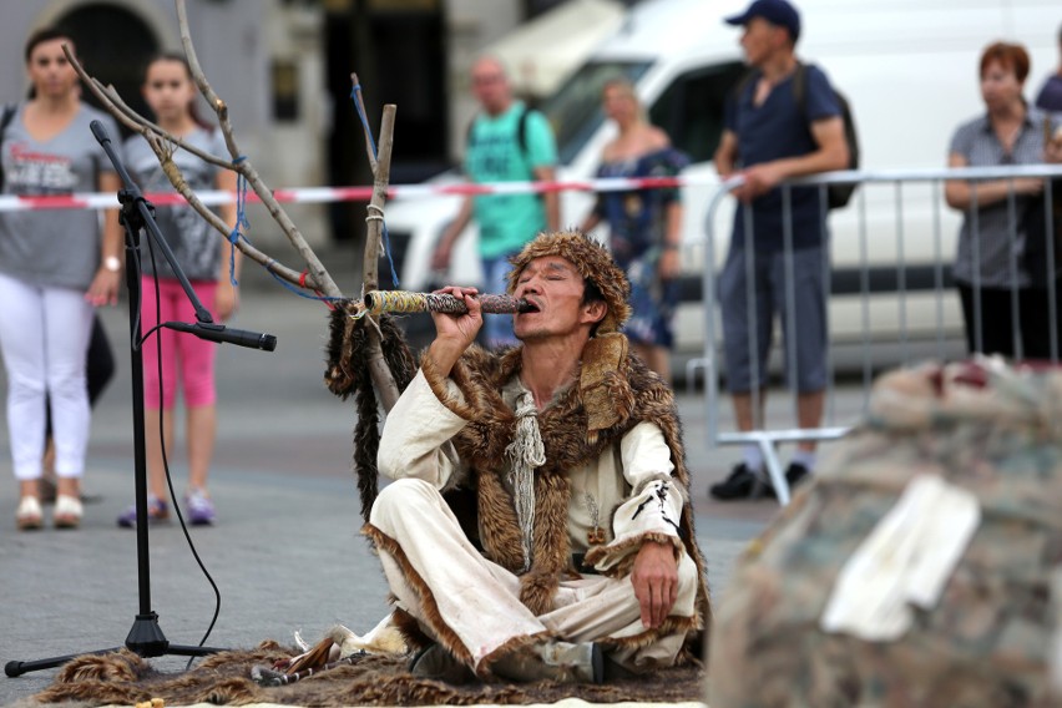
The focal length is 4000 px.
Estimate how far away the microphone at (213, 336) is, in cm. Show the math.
Edges: (163, 324), (276, 343)
Physical span across the line of sight ~ 29.1 cm
Span in the image = sqrt((276 - 163)**2 + (343 - 324)**2) = 115 px
Depth = focal length * physical span / span in the image = 4000 * 29.1 / 115 = 1012.2 cm
